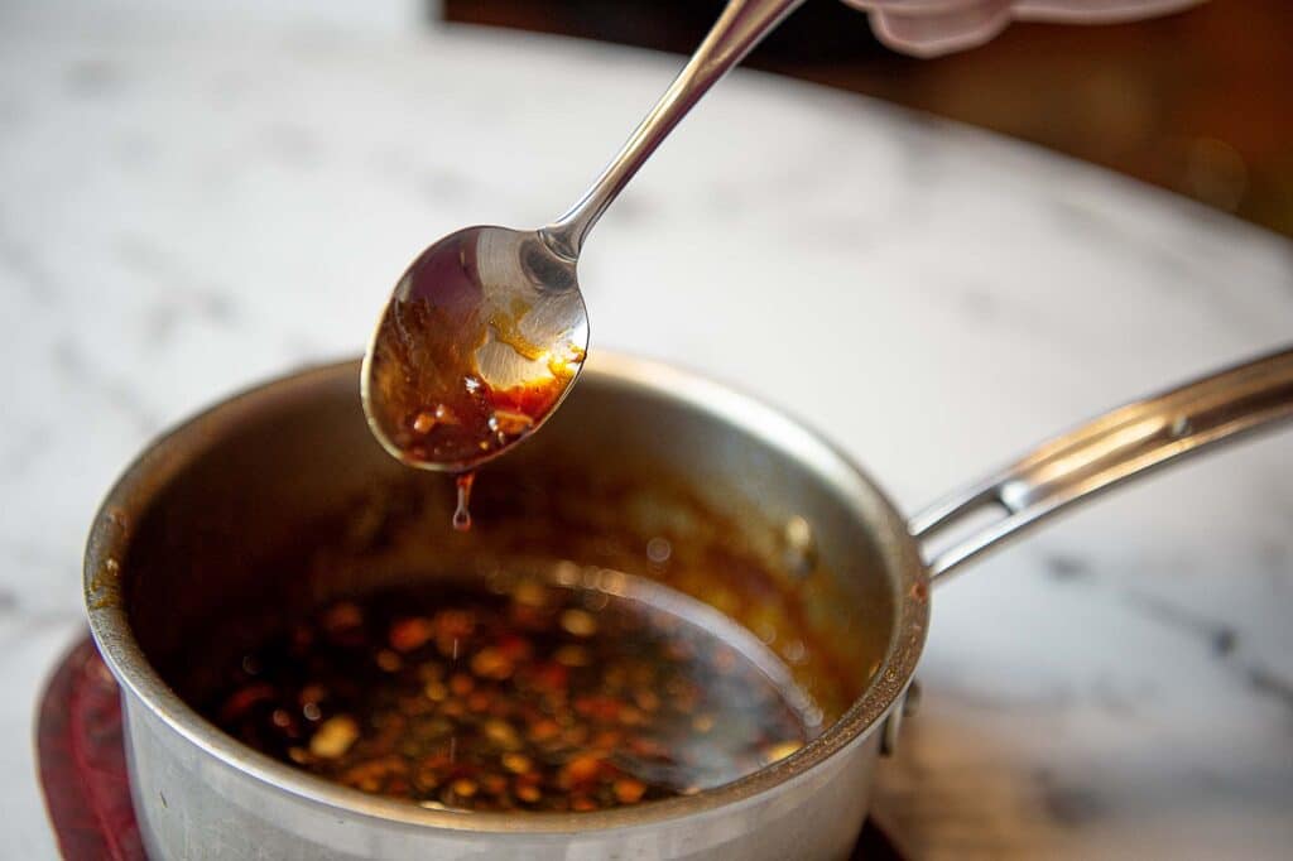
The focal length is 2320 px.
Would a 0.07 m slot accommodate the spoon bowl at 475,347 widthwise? yes
